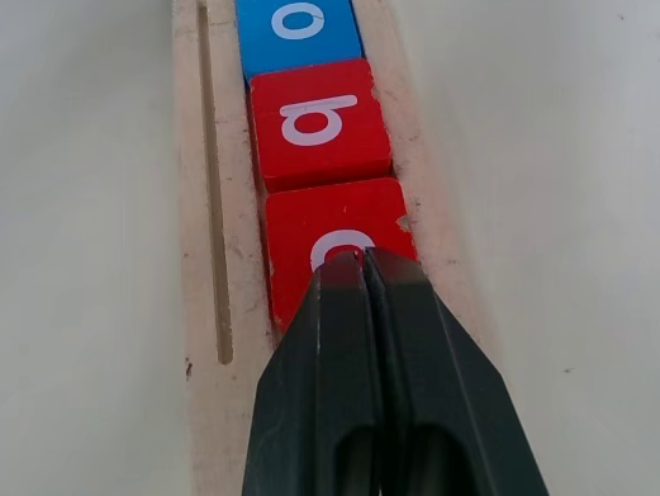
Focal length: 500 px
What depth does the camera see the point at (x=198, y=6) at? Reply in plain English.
The point at (x=198, y=6) sits about 136 millimeters away.
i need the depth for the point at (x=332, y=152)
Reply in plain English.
Estimated at 107 millimeters.
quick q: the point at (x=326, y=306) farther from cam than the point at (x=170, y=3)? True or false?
False.
